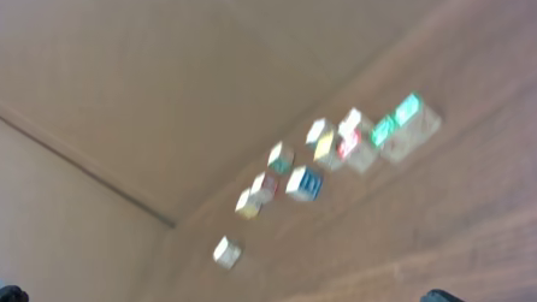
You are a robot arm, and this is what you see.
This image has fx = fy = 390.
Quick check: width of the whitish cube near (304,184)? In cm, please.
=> 4.0 centimetres
